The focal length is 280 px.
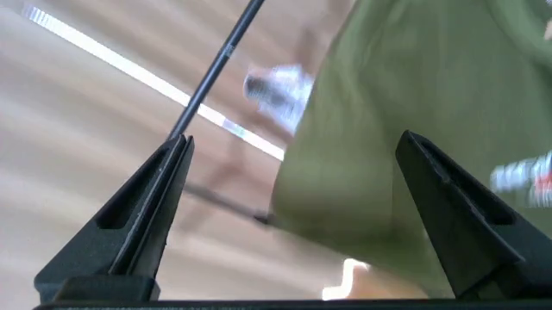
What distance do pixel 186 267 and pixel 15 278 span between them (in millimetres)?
485

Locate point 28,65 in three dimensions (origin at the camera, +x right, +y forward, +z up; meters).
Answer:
(-0.557, 0.657, 0.210)

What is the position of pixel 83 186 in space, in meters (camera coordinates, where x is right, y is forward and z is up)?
(-0.520, 0.790, -0.085)

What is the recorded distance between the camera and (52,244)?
2.729ft

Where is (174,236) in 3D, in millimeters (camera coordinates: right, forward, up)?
(-317, 944, -269)

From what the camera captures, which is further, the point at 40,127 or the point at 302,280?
the point at 302,280

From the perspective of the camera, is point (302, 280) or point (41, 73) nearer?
point (41, 73)

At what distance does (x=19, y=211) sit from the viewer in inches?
30.27

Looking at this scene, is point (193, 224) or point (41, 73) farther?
point (193, 224)

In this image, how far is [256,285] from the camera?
119.6 cm

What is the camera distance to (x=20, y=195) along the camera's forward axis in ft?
2.46

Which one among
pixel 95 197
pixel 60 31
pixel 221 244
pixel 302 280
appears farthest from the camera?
pixel 302 280

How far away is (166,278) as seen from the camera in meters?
1.01

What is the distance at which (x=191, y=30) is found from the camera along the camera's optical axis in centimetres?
74.3

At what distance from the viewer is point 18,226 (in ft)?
2.56

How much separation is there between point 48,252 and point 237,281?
2.124 ft

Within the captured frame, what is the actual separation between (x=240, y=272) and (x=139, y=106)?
74.1 cm

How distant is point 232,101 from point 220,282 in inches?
28.48

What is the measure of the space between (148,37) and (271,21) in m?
0.33

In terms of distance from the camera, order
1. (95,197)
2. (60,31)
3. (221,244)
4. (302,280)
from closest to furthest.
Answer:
1. (60,31)
2. (95,197)
3. (221,244)
4. (302,280)

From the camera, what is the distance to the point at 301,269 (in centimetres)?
125.4

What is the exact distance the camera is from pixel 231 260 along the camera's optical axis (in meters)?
1.09

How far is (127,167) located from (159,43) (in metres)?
0.36
